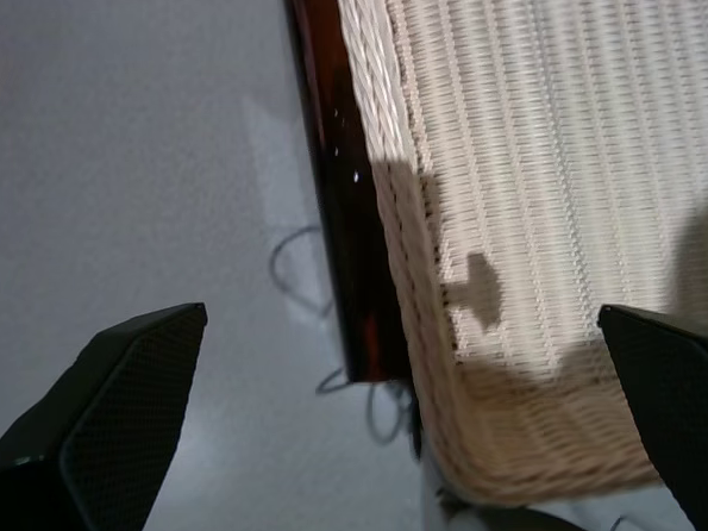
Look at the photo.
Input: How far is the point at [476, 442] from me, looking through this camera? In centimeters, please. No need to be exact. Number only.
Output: 22
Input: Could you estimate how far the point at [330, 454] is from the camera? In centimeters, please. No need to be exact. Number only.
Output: 62
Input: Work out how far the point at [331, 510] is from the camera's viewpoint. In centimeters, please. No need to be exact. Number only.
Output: 62
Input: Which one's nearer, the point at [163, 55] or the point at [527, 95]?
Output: point at [527, 95]
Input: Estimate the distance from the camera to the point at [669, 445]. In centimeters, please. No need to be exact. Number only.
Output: 8
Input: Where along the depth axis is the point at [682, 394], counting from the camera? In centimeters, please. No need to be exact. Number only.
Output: 8
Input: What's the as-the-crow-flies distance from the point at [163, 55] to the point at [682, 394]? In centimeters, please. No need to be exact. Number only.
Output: 70
